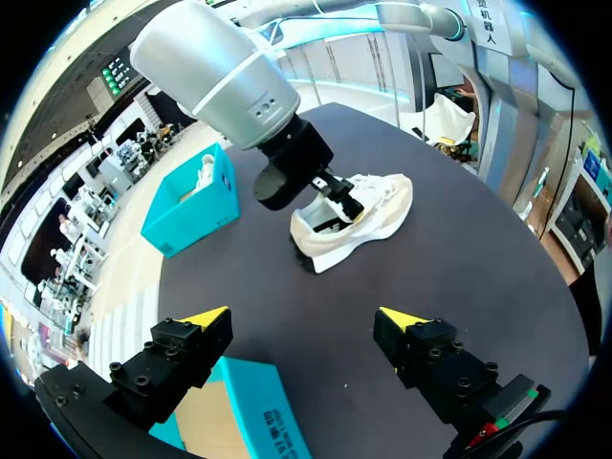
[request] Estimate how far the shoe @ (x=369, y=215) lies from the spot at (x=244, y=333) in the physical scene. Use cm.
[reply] Around 32.3 cm.
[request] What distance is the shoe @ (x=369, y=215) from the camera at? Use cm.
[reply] Around 34.4 cm.
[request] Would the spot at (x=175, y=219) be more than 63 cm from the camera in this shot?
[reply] No.
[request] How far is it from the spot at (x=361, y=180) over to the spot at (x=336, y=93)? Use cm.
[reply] Around 449.8 cm.
